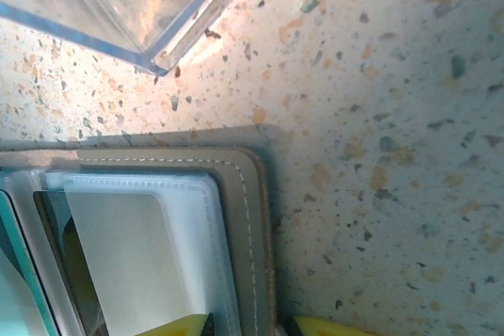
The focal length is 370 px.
In the camera on the hand, the card holder @ (254, 212) is how much up or down from the gripper center line in centimetres?
3.3 cm up.
Range to the card holder @ (254, 212) in centimetres?
8.1 cm.
